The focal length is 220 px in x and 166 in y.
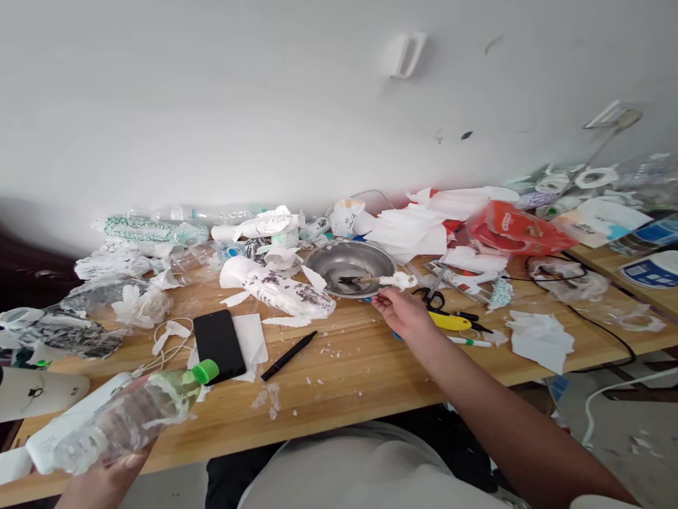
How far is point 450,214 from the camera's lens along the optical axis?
23.38 inches

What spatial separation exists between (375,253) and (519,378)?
37.8cm

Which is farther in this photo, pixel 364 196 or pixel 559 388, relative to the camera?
pixel 559 388

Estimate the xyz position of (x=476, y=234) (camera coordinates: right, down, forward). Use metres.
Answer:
(0.310, -0.061, 0.615)

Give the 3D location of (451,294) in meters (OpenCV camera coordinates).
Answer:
(0.237, 0.118, 0.566)

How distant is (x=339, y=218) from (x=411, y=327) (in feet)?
1.193

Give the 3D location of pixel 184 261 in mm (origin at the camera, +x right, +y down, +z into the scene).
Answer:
(-389, 22, 495)

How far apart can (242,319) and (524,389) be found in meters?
1.013

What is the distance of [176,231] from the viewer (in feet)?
1.598

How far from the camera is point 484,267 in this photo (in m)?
0.603

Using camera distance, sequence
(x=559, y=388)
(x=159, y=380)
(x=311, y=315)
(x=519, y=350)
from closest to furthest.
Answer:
(x=159, y=380)
(x=311, y=315)
(x=519, y=350)
(x=559, y=388)

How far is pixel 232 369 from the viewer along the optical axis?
452 millimetres

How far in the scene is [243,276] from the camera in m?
0.357

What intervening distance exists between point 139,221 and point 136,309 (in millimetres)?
275

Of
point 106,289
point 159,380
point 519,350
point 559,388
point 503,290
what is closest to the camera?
point 159,380

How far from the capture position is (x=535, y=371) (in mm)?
483

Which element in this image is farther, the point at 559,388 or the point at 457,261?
the point at 559,388

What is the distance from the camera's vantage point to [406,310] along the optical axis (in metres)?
0.397

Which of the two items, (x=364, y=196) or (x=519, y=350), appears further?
(x=364, y=196)

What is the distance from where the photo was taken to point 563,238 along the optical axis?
0.668m

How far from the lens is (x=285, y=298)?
32.3cm

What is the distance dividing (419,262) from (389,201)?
26.4 centimetres

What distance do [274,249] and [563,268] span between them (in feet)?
2.075
